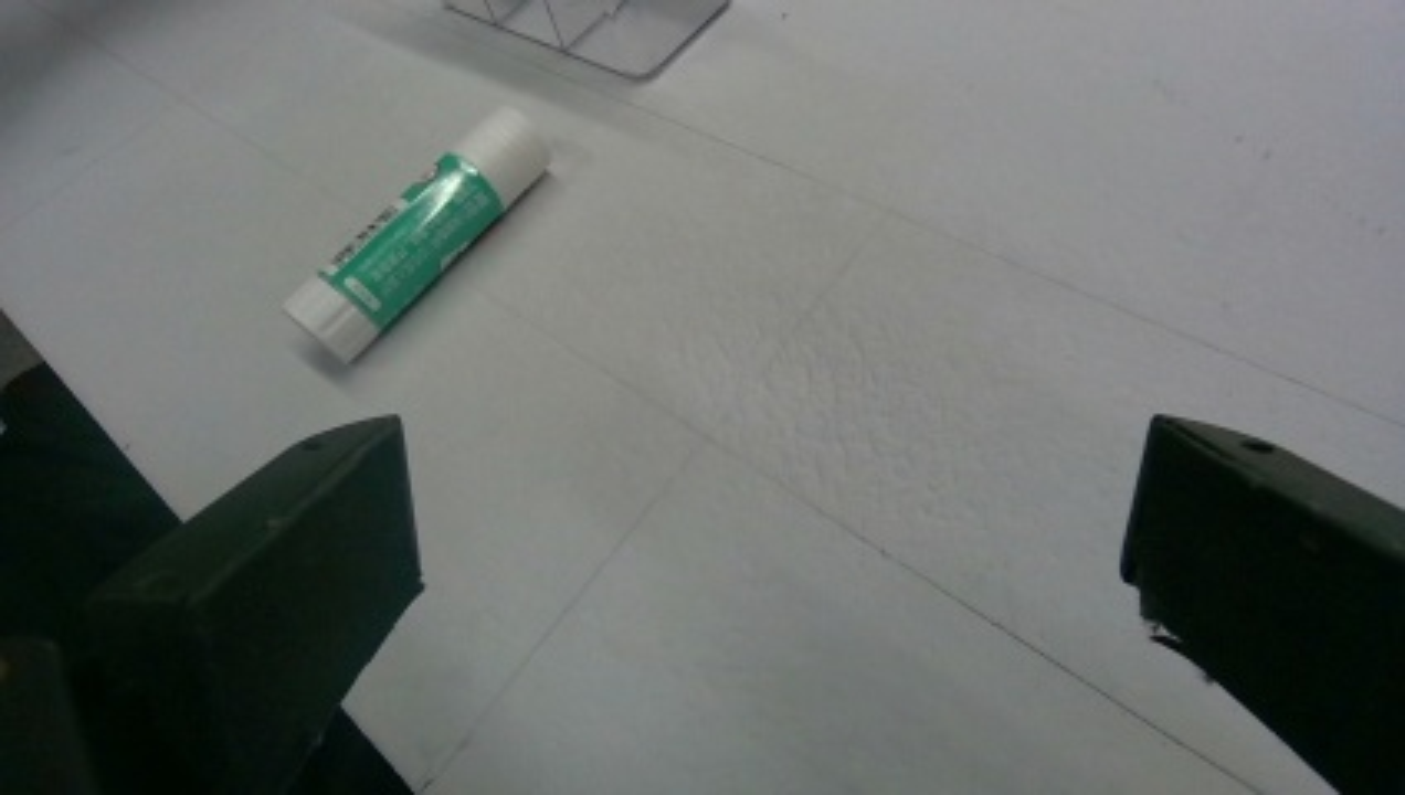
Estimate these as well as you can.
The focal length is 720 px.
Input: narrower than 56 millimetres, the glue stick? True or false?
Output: True.
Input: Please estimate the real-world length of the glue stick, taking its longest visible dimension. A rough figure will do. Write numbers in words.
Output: Ninety-seven millimetres.
